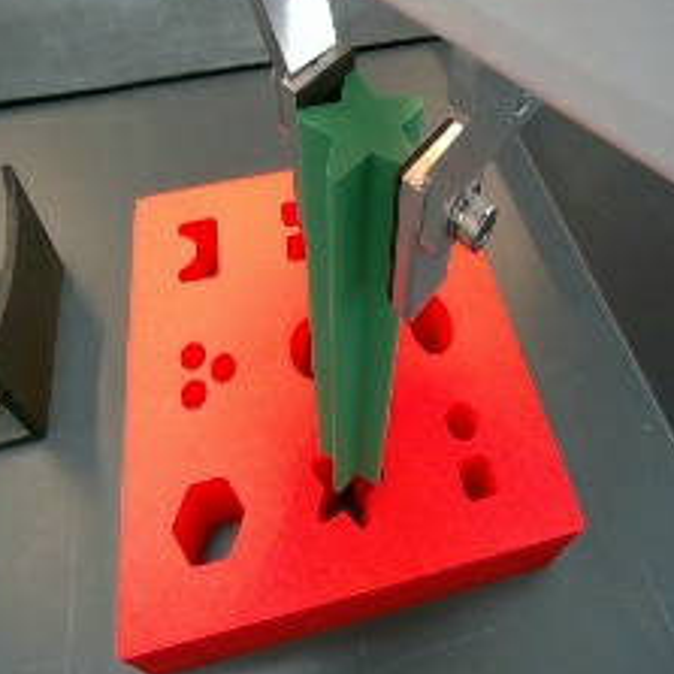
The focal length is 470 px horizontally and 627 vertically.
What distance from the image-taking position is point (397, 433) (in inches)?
10.10

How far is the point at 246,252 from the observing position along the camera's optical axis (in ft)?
1.03

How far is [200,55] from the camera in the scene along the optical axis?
47.8 centimetres

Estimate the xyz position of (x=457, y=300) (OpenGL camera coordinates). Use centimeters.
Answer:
(7.6, 1.7, -29.6)

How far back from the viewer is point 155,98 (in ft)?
1.54

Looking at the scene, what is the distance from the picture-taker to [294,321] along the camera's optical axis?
0.29 m

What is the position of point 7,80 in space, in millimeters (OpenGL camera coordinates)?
(-323, 189, -463)

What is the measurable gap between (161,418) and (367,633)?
14.4 cm

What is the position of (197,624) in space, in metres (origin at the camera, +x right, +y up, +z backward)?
(-0.064, -0.099, -0.215)

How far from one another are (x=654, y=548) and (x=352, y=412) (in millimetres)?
216

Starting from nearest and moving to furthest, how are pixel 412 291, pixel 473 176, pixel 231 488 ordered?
1. pixel 473 176
2. pixel 412 291
3. pixel 231 488

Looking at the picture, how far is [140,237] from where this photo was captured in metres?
0.32

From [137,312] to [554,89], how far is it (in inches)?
10.70

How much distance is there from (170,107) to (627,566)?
1.542ft

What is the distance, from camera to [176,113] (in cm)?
45.9

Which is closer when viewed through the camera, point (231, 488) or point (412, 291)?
point (412, 291)

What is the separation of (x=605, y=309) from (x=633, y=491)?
10.9cm

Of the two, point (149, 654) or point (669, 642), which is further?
point (669, 642)

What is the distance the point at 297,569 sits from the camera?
22.6 cm

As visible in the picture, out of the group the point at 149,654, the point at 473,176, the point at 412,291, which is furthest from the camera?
the point at 149,654

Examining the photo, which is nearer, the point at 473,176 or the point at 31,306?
the point at 473,176

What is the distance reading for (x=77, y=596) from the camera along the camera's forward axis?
0.27 m

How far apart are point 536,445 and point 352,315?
0.15m
